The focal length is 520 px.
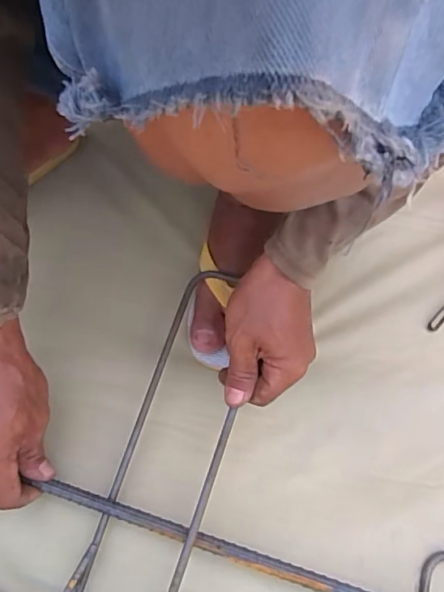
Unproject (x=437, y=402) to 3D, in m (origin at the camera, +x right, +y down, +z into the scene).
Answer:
(0.202, 0.100, 0.497)

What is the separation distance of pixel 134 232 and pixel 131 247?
0.067 ft

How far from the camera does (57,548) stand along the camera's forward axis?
41.3cm

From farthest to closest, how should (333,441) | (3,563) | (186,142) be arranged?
1. (333,441)
2. (3,563)
3. (186,142)

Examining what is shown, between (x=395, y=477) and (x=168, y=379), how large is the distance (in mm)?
216

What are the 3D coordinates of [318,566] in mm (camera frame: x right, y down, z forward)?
(74, 207, 400)

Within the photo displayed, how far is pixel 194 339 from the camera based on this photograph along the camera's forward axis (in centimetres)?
47.8

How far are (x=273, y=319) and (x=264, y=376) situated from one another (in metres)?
0.053

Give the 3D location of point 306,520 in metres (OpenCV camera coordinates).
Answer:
(0.068, 0.181, 0.421)

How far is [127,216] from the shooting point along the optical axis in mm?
568

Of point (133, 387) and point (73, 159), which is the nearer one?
point (133, 387)

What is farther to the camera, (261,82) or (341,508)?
(341,508)

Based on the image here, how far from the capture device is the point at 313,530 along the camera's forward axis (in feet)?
1.371

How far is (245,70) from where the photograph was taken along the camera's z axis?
12.0 cm

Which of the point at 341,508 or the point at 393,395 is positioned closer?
the point at 341,508

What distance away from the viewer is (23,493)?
1.280ft

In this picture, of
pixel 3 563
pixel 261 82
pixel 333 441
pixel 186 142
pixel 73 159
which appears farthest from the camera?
pixel 73 159

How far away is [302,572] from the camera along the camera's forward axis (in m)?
0.384

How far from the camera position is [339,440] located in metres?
0.470

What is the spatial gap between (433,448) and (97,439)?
29.9 cm

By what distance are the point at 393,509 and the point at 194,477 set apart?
0.168m

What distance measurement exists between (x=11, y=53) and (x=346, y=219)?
0.244 metres

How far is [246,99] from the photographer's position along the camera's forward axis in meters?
0.118
